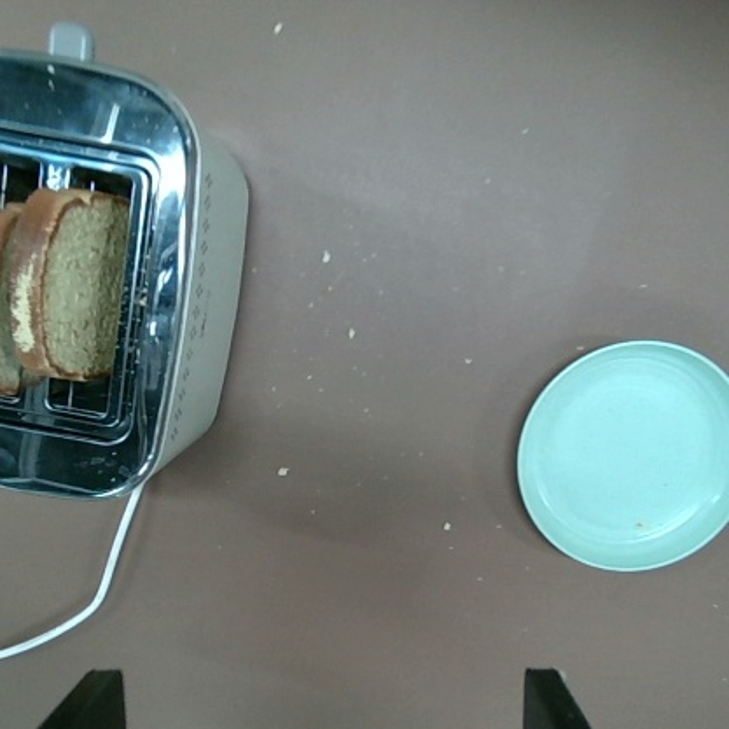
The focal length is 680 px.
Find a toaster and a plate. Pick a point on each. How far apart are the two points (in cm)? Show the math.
Toaster: at (20, 123), depth ≈ 36.3 cm
Plate: at (637, 441), depth ≈ 57.9 cm
Difference across the image ≈ 45.4 cm
Depth difference = 57.9 − 36.3 = 21.6 cm
Straight-line distance = √(difference across the image² + depth difference²) = √(45.4² + 21.6²) = 50.3 cm
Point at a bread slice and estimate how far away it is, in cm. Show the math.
Location: (70, 235)
Edges: (59, 377), (75, 189)
Apparent size = √((75 − 59)² + (377 − 189)²) = 189 px
Real size ≈ 10.0 cm
Distance = focal length × real size ÷ apparent size = 680 × 10.0 ÷ 189 = 36.0 cm
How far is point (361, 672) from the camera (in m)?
0.627
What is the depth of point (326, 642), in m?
0.621
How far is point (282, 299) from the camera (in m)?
0.562
